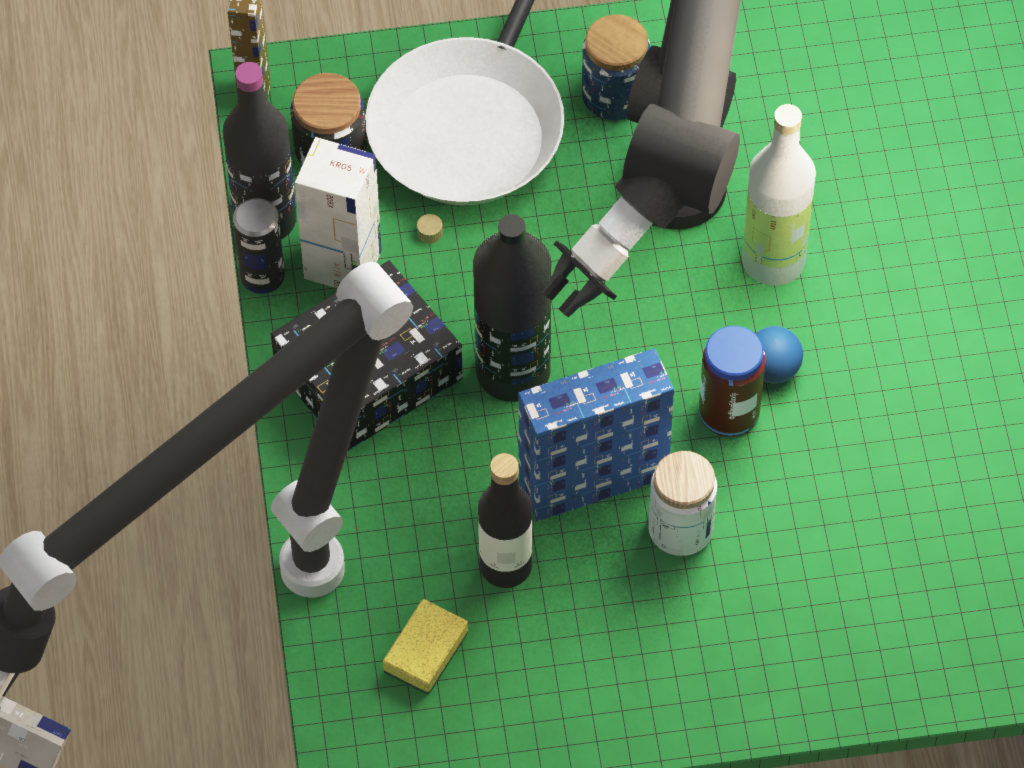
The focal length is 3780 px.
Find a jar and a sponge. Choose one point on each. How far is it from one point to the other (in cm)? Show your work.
Jar: at (327, 113), depth ~ 449.8 cm
Sponge: at (425, 646), depth ~ 422.0 cm
Offset in the image plane ~ 62.7 cm
Depth offset = 449.8 - 422.0 = 27.8 cm
Distance = sqrt(offset in the image plane**2 + depth offset**2) = sqrt(62.7**2 + 27.8**2) = 68.6 cm
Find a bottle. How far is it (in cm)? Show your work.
Position in the image: (505, 526)
Edges: (478, 521), (531, 521)
Apparent size = 531 - 478 = 53 px
Real size ~ 5.9 cm
Distance = focal length * real size / apparent size = 3780 * 5.9 / 53 = 420.8 cm
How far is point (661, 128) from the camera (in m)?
4.066
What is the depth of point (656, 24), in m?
4.687
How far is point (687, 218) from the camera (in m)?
4.510
